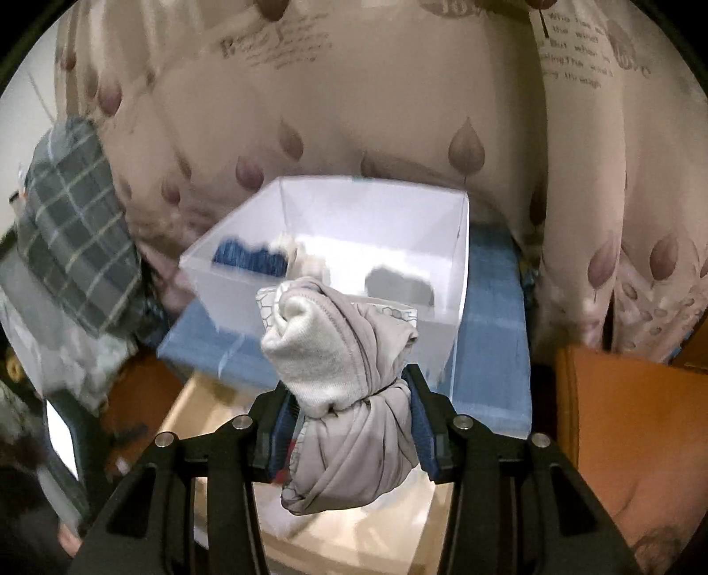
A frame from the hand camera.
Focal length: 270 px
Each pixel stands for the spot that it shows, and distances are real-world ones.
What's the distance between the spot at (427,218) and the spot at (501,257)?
0.143 meters
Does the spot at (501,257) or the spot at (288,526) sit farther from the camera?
The spot at (501,257)
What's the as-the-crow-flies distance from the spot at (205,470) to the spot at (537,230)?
0.517 meters
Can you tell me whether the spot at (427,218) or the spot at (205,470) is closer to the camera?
The spot at (205,470)
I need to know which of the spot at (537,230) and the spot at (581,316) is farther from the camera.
The spot at (537,230)
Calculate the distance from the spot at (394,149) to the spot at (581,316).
0.373 meters
